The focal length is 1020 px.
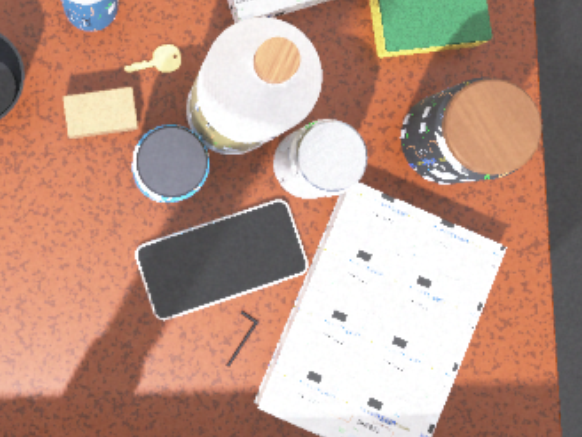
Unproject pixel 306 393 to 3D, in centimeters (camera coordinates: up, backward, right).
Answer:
(-15.8, -96.5, 1.1)

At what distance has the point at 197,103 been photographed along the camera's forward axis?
837 mm

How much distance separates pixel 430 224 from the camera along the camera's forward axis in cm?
98.3

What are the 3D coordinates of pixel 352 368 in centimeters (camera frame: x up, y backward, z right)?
(-13.6, -97.1, 5.3)

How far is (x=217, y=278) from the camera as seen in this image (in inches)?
38.43

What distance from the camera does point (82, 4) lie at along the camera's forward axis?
33.00 inches

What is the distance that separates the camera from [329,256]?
3.178ft

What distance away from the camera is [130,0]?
0.972 m

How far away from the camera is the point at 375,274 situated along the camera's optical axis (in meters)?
0.975

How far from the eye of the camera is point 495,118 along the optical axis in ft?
2.895
